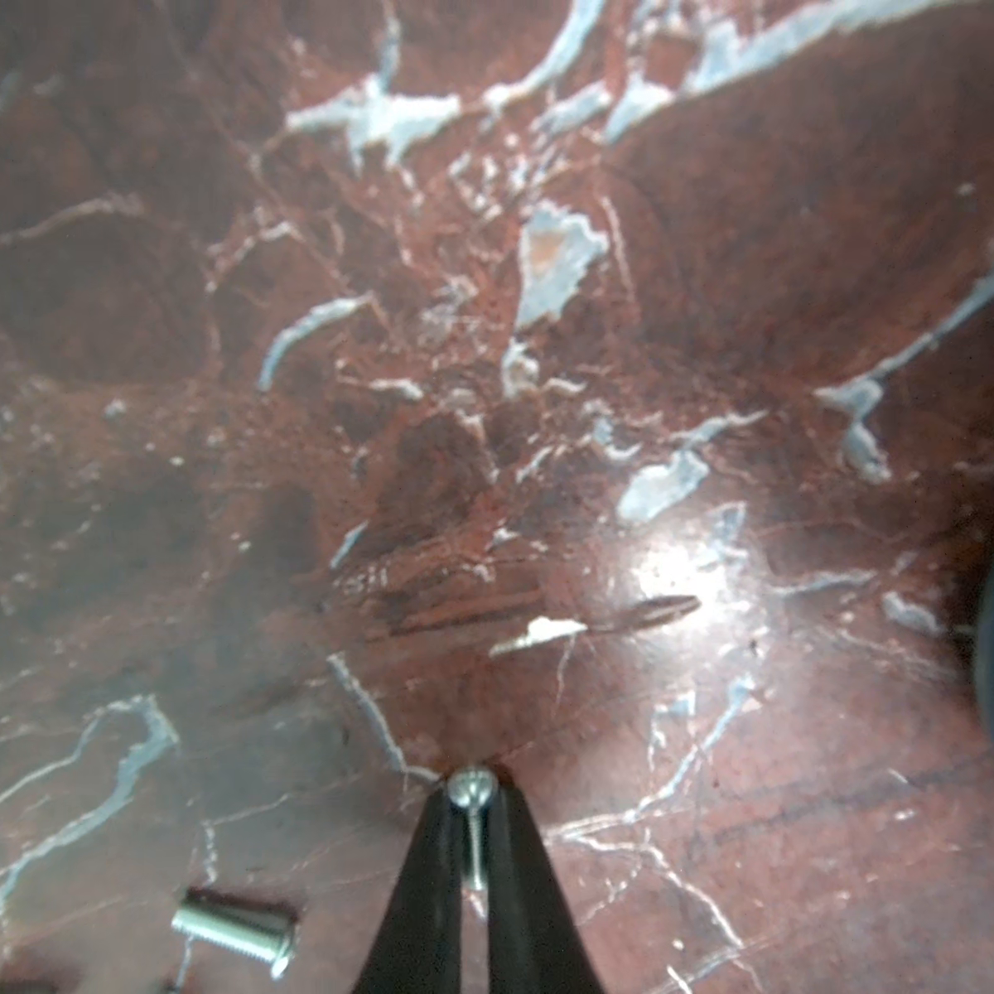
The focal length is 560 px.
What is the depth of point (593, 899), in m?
0.10
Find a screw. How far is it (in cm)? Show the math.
Position in the image: (255, 933)
Opposite edges: (185, 901), (293, 953)
Apparent size = √((293 - 185)² + (953 - 901)²) = 120 px
True size ≈ 2.2 cm
Distance = focal length × true size / apparent size = 560 × 2.2 / 120 = 10.3 cm
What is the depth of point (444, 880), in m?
0.07
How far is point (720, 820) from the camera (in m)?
0.10
